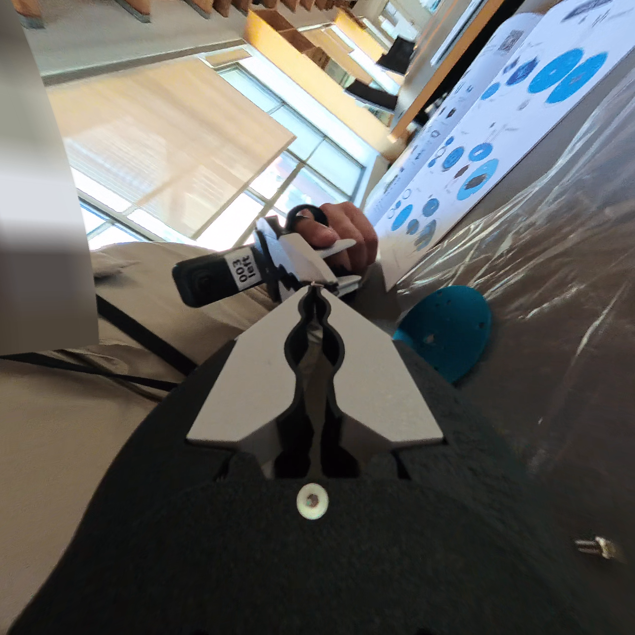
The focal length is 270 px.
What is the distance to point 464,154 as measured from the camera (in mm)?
290

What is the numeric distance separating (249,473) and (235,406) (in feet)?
0.064

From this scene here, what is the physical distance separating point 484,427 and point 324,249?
6.00 inches

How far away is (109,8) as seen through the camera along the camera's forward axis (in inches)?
98.62

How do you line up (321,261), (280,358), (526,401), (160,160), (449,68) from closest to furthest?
(280,358), (526,401), (321,261), (449,68), (160,160)

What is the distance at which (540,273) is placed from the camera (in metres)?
0.136

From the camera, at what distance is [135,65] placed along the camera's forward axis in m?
2.385

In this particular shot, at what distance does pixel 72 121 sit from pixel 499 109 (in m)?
2.804

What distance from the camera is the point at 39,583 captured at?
0.160 metres

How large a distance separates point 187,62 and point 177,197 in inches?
78.38

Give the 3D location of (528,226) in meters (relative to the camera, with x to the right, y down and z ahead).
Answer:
(0.126, -0.054, 0.159)

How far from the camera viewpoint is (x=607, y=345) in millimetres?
97

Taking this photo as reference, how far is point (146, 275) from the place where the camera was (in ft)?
1.095

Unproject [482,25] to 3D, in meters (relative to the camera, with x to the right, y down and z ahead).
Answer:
(0.413, -0.730, 0.667)

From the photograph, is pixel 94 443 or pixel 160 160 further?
pixel 160 160

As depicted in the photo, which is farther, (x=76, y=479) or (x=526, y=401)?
(x=76, y=479)

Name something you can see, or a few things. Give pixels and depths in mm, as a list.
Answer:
- grey table (567, 446): 91 mm
- loose bolt (593, 547): 75 mm

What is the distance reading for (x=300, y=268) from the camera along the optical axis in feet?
0.553
